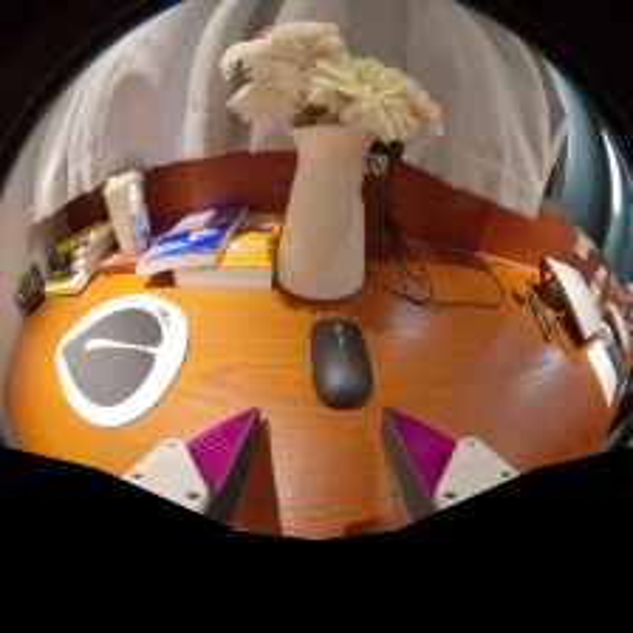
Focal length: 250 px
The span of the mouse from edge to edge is 5 centimeters.
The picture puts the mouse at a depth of 23 centimeters.
